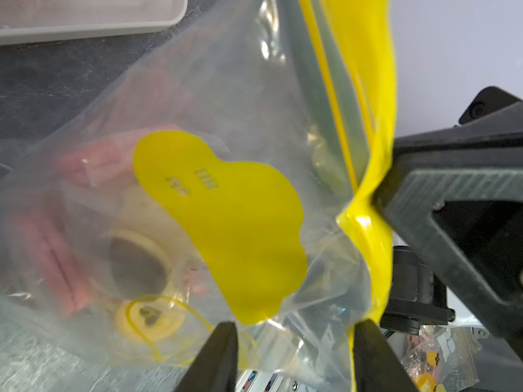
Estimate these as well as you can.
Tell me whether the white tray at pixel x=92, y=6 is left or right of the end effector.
I'd say left.
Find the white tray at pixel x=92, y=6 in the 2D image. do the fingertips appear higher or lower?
The fingertips are lower in the 2D image.
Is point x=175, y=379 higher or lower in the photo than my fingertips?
Point x=175, y=379 is lower in the photo.
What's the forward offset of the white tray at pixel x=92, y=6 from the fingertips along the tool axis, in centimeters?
14.6 cm from the fingertips.
